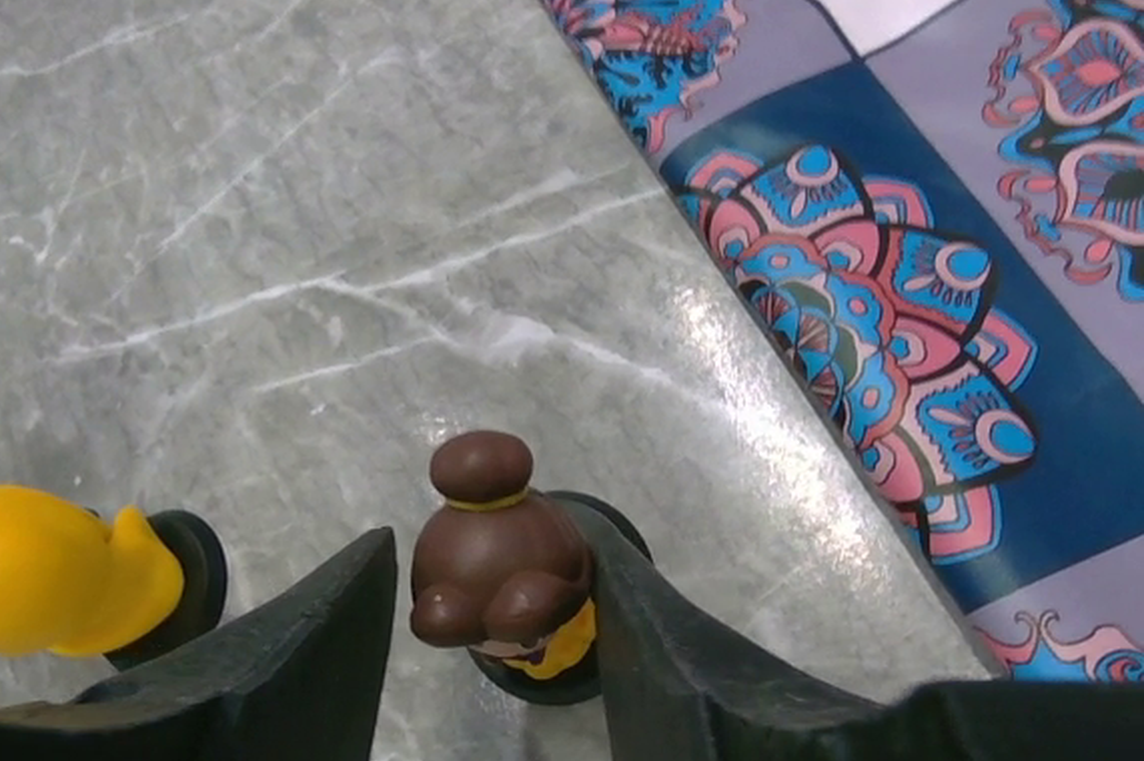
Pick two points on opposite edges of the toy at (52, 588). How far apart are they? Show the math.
True span ≈ 3.4 cm
Edge pixels: (43, 650), (66, 504)
Span in the image = √((66 − 43)² + (650 − 504)²) = 148 px
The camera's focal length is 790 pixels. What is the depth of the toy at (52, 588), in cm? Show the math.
Depth = focal length × true span / span in the image = 790 × 3.4 / 148 = 18.1 cm
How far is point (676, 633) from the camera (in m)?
0.094
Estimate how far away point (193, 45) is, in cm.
28.1
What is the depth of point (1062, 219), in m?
0.155
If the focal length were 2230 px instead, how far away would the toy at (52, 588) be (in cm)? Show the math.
Depth = focal length × true span / span in the image = 2230 × 3.4 / 148 = 51.2 cm
